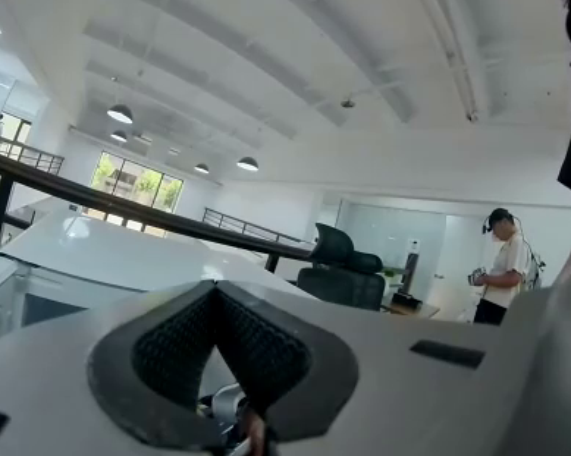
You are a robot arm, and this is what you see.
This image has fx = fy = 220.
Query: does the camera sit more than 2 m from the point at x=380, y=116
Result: yep
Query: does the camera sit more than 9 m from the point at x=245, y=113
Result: nope
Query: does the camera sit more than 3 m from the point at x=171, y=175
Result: yep
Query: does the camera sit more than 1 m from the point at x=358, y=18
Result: yep
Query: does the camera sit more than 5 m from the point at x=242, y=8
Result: nope
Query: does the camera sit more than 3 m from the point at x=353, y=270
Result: nope
